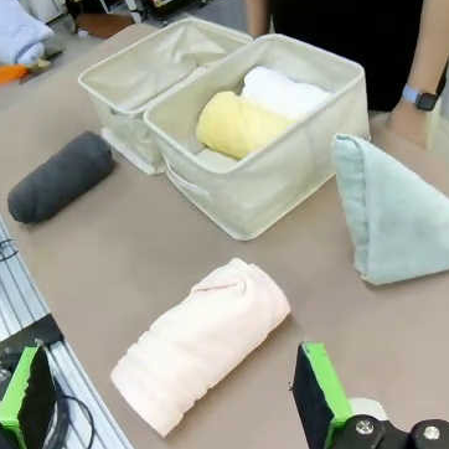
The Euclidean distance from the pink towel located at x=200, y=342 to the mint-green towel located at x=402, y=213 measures 0.260 metres.
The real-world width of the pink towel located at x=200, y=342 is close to 0.099 metres.
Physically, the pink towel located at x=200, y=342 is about 0.213 metres in length.
